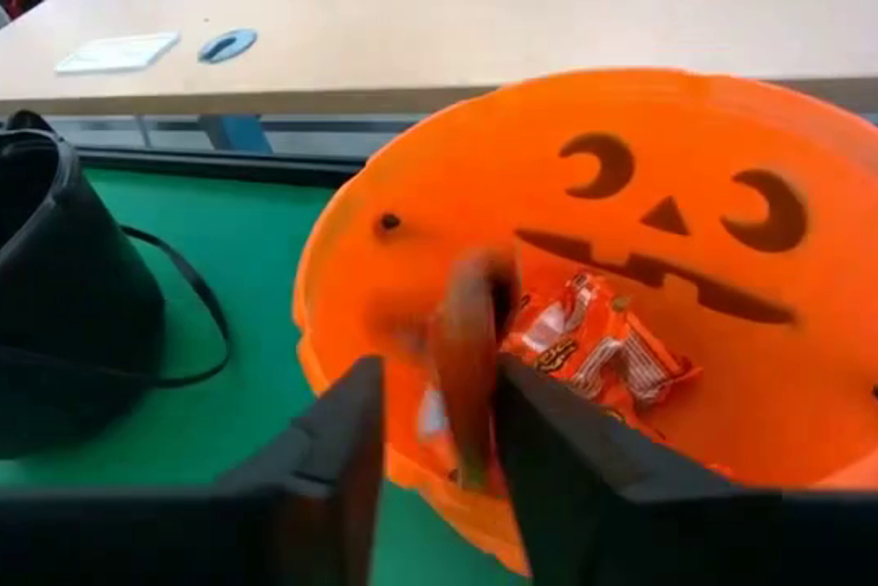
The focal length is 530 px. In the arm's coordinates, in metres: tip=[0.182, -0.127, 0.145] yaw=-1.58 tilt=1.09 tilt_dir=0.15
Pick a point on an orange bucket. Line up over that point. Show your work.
Orange bucket: pixel (782, 279)
Going straight down, the gripper lands at: (519, 565)
Offset right in the picture ≈ 0.113 m
Offset up in the picture ≈ 0.071 m
Picture right, in the arm's axes = (cos(yaw), sin(yaw)) = (cos(-1.58), sin(-1.58)) = (-0.009, -1.000)
Picture up, in the arm's axes = (-sin(yaw), cos(yaw)) = (1.000, -0.009)
Move = offset right × picture right + offset up × picture up = 0.113 × (-0.009, -1.000) + 0.071 × (1.000, -0.009) = (0.070, -0.114) m
New position = tip + move = (0.182, -0.127) + (0.070, -0.114) = (0.252, -0.241) m
Length of the move = √(0.070² + (-0.114)²) = 0.134 m
Lined up before moving (within 0.02 m)? 0.134 ≥ 0.02, so no
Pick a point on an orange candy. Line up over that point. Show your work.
Orange candy: pixel (465, 383)
Going straight down, the gripper lands at: (519, 565)
Offset right in the picture ≈ 0.006 m (as if seen from straight overhead; perspective puts the point's pixel left of the landing spot)
Offset up in the picture ≈ -0.007 m (as if seen from straight overhead; perspective puts the point's pixel above the landing spot)
Picture right, in the arm's axes = (cos(yaw), sin(yaw)) = (cos(-1.58), sin(-1.58)) = (-0.009, -1.000)
Picture up, in the arm's axes = (-sin(yaw), cos(yaw)) = (1.000, -0.009)
Move = offset right × picture right + offset up × picture up = 0.006 × (-0.009, -1.000) + (-0.007) × (1.000, -0.009) = (-0.007, -0.006) m
New position = tip + move = (0.182, -0.127) + (-0.007, -0.006) = (0.175, -0.133) m
Length of the move = √((-0.007)² + (-0.006)²) = 0.009 m
Lined up before moving (within 0.02 m)? 0.009 < 0.02, so yes
